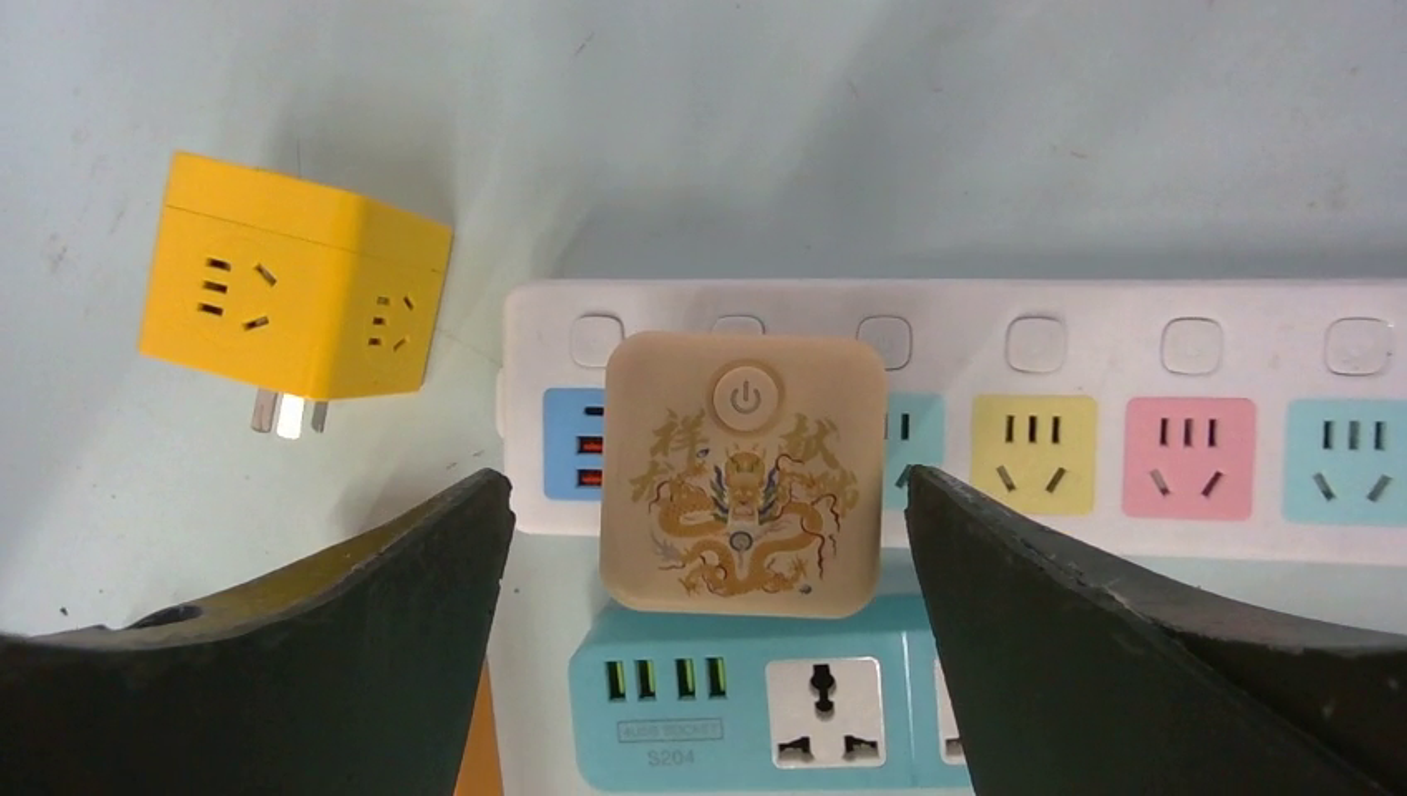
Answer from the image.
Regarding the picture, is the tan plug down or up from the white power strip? down
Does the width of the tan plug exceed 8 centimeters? No
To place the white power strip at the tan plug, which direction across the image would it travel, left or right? left
